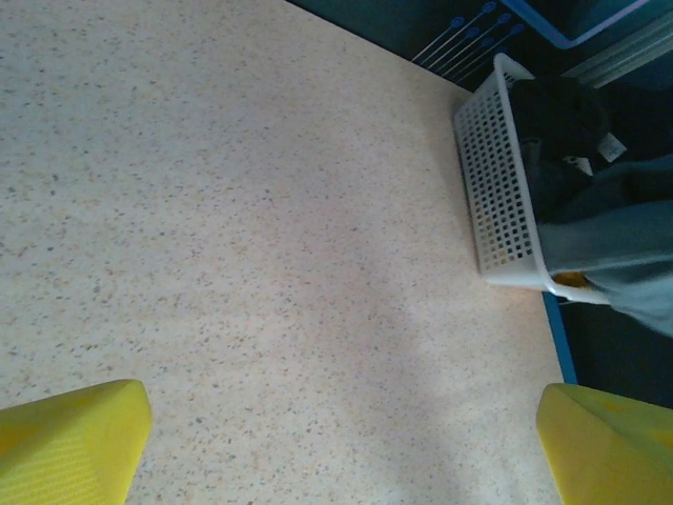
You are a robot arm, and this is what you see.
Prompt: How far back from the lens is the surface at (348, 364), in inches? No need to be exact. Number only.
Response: 15

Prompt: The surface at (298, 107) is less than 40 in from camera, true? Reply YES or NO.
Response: YES

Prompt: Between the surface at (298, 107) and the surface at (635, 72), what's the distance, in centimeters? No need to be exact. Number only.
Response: 57

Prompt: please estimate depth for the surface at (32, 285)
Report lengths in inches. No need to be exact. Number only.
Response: 10

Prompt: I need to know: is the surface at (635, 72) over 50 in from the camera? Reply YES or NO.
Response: NO

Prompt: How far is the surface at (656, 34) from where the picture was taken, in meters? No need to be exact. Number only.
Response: 0.60

